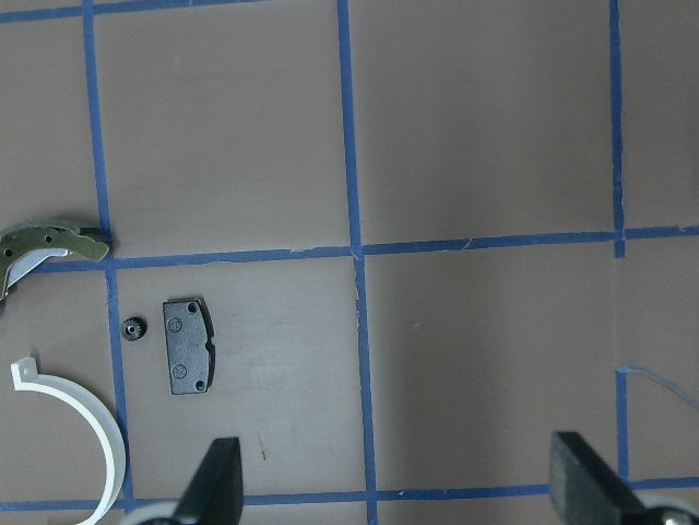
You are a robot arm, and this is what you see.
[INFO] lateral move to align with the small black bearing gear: Left 22.1 cm.
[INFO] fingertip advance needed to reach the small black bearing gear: 31.6 cm.
